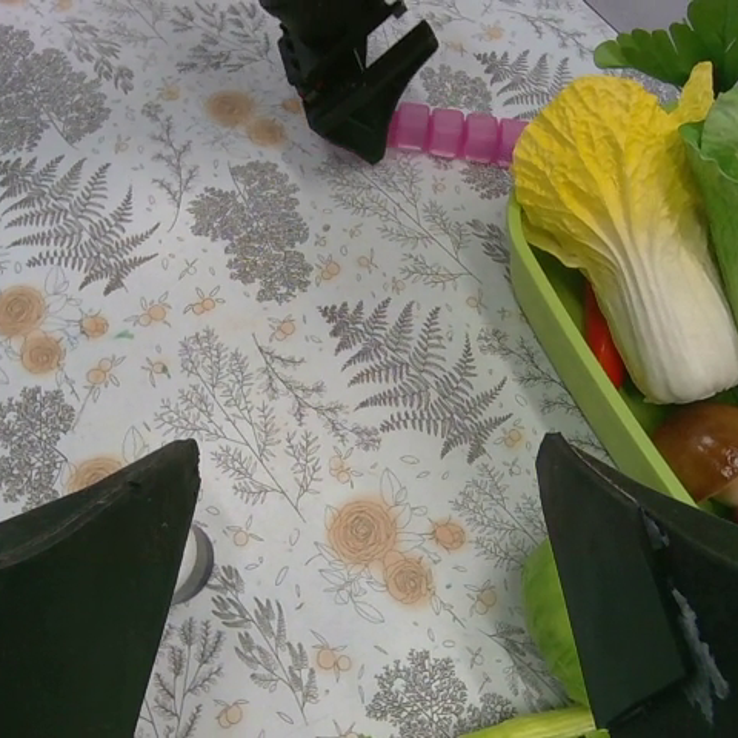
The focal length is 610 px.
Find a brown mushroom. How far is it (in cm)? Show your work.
Location: (709, 442)
Endpoints: (708, 403), (708, 498)
Size in the image = 498 − 403 = 95 px
Physical size ≈ 5.8 cm
Distance from the camera = focal length × physical size / size in the image = 610 × 5.8 / 95 = 37.2 cm
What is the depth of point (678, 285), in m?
0.348
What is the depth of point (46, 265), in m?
0.440
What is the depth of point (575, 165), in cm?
34.9
